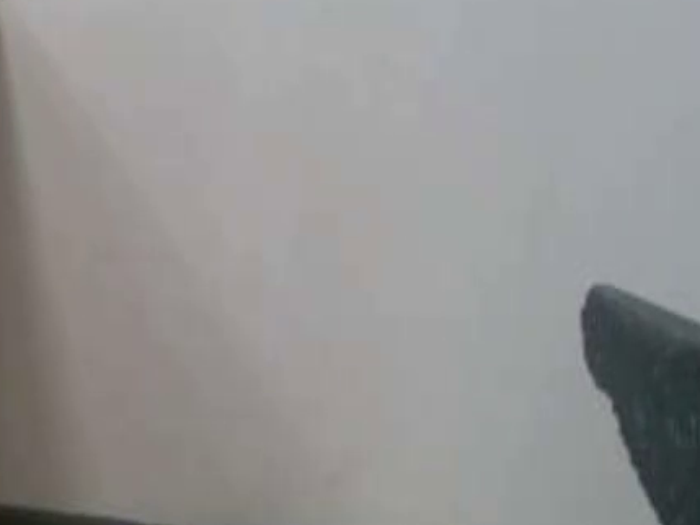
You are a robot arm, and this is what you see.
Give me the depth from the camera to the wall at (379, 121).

70.0 cm

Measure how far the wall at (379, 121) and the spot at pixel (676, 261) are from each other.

29.1 cm

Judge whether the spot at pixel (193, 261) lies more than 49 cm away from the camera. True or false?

true

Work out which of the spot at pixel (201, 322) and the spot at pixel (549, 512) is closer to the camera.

the spot at pixel (201, 322)

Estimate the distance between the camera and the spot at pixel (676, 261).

78.2 cm

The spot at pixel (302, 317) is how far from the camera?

73.2 cm

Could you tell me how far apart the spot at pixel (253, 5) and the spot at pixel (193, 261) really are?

17.5 cm

